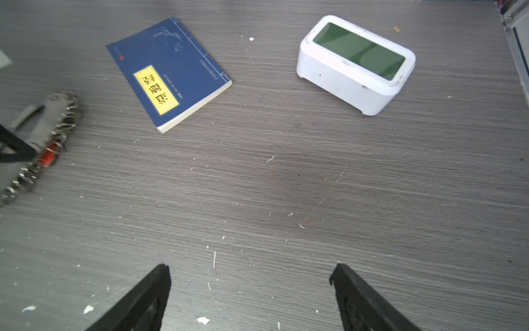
To place the white digital clock at the horizontal centre of the image, should we move it left or right?
(A) right
(B) left
B
With the white digital clock as the reference, is the blue book to its left or right in the image?
(A) right
(B) left
B
With respect to the yellow label, is the white digital clock on the right or the left as seen in the photo?
(A) left
(B) right
B
